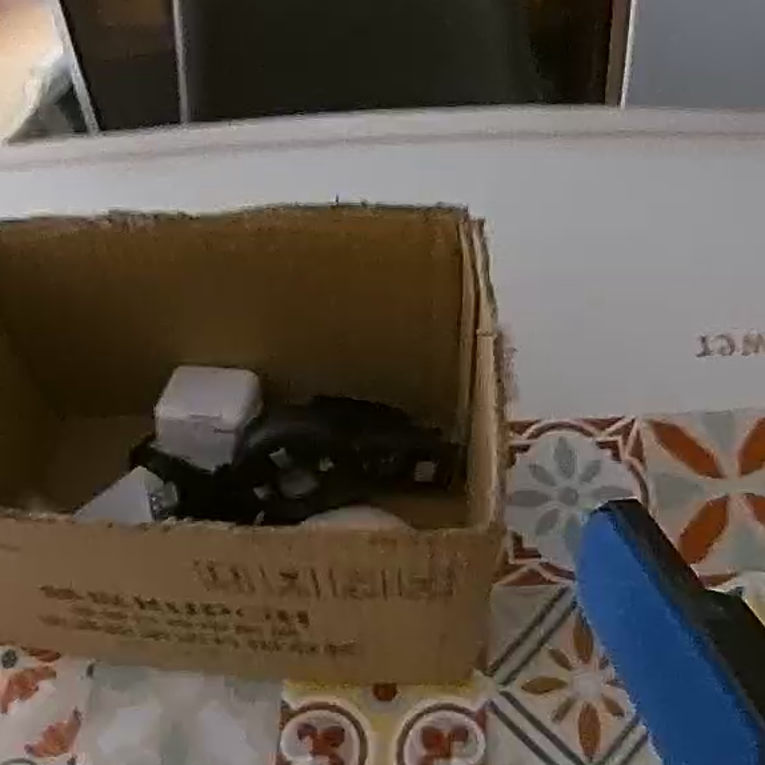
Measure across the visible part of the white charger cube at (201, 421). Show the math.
Actual size ≈ 4.8 cm
Edges: (185, 460), (224, 368)
Size in pixels = √((224 − 185)² + (460 − 368)²) = 100 px
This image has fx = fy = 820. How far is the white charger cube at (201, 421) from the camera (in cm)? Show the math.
Depth = focal length × actual size / size in pixels = 820 × 4.8 / 100 = 39.4 cm
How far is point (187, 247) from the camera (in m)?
0.35
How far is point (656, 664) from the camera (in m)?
0.09
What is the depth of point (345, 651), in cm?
29.8
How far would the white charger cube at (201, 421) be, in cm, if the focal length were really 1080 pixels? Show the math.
Depth = focal length × actual size / size in pixels = 1080 × 4.8 / 100 = 51.8 cm
